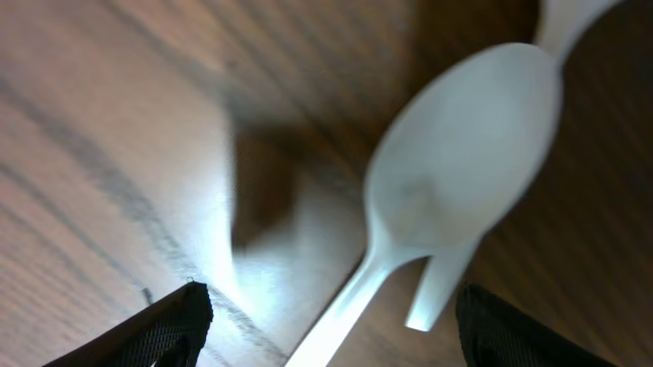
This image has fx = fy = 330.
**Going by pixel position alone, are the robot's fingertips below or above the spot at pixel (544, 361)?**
Above.

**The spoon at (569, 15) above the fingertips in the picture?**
Yes.

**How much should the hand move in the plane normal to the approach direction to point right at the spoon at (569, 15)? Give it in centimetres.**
Right by 6.4 centimetres, up by 7.4 centimetres.

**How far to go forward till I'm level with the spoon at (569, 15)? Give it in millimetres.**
Around 27 millimetres.

